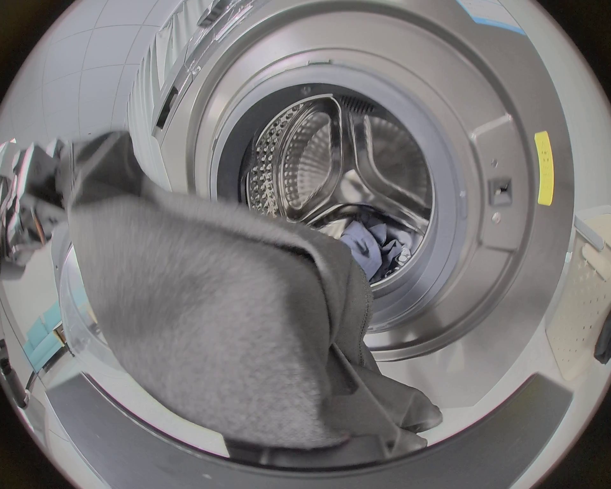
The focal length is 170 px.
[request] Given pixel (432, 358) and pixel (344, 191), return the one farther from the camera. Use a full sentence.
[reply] Out of pixel (432, 358) and pixel (344, 191), the one further from the camera is pixel (344, 191).
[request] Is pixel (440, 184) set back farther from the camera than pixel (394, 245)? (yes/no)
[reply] no
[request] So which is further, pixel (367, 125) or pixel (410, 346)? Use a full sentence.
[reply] From the camera's viewpoint, the farther of pixel (367, 125) and pixel (410, 346) is pixel (367, 125).
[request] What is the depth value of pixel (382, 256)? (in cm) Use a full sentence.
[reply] The camera's distance to pixel (382, 256) comes out to 36.8 cm.
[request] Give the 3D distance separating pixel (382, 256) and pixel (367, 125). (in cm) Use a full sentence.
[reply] The real-world distance between pixel (382, 256) and pixel (367, 125) is approximately 32.3 cm.
